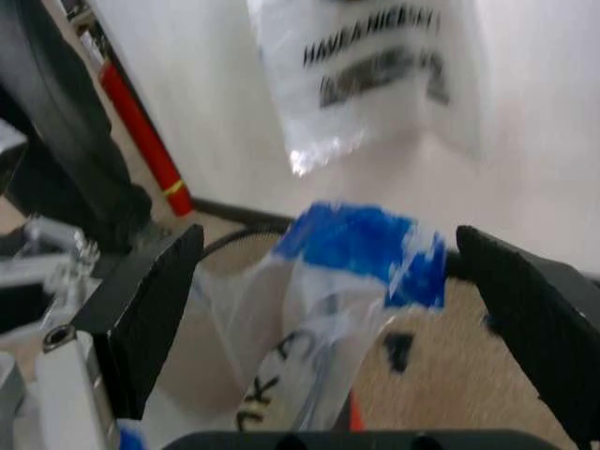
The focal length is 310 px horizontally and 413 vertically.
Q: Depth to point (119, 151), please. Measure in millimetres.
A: approx. 923mm
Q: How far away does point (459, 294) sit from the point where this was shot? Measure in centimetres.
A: approx. 48.3cm
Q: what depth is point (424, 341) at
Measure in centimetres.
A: approx. 46.7cm
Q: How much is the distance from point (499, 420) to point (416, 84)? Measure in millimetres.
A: approx. 329mm
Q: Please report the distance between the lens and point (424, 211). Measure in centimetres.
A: approx. 48.0cm
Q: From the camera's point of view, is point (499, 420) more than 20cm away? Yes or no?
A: yes
